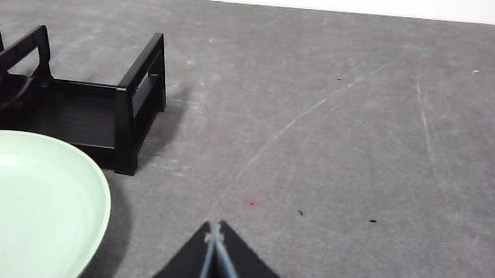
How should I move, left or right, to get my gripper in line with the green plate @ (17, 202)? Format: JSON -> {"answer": "left"}
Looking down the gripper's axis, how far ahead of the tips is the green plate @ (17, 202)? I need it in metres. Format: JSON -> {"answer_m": 0.152}
